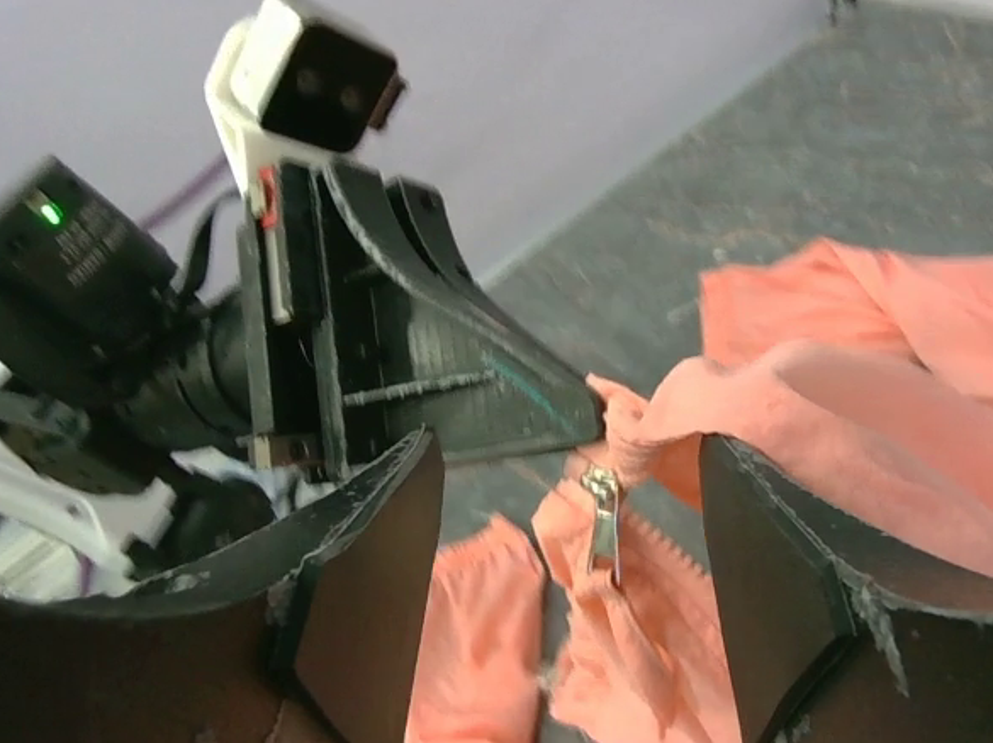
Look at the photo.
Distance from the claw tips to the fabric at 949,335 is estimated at 13.3 inches.
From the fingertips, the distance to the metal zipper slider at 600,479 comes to 1.9 inches.
